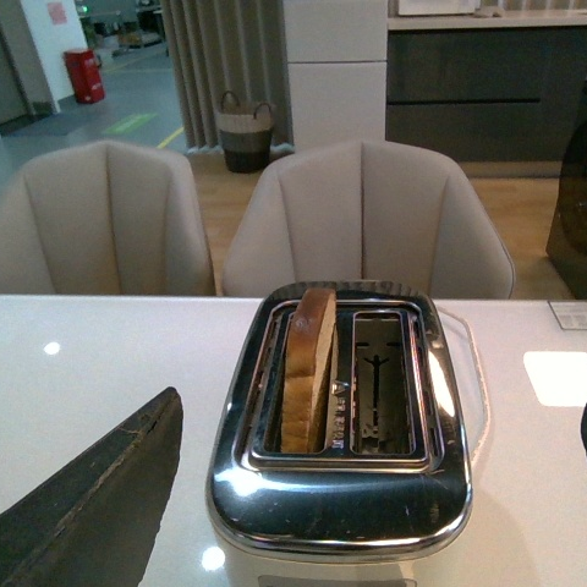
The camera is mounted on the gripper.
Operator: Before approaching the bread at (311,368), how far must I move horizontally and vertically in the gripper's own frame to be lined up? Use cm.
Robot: The in-plane displacement from the gripper axis to the bread at (311,368) amounts to 2.7 cm to the left and 11.7 cm down.
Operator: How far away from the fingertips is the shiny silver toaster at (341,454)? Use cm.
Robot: About 19.7 cm from the shiny silver toaster at (341,454).
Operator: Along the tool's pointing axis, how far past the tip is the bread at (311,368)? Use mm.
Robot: 162 mm.
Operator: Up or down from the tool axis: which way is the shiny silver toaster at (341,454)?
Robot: For pointing at the shiny silver toaster at (341,454), the required vertical shift in gripper coordinates is down.
